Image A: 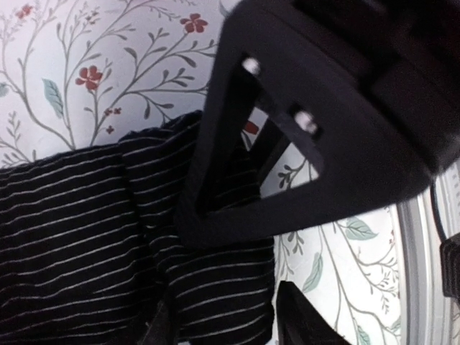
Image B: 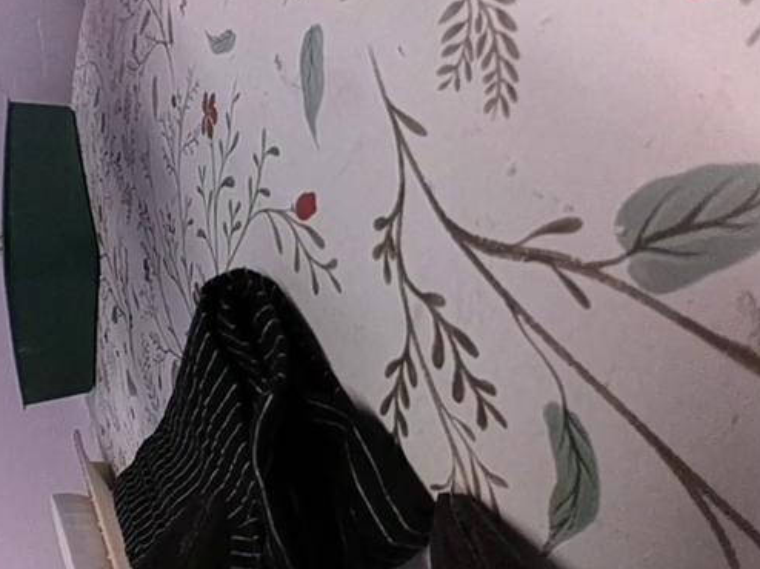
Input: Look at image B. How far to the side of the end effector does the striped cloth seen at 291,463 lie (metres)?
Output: 0.009m to the left
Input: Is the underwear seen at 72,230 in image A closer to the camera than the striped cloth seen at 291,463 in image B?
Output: yep
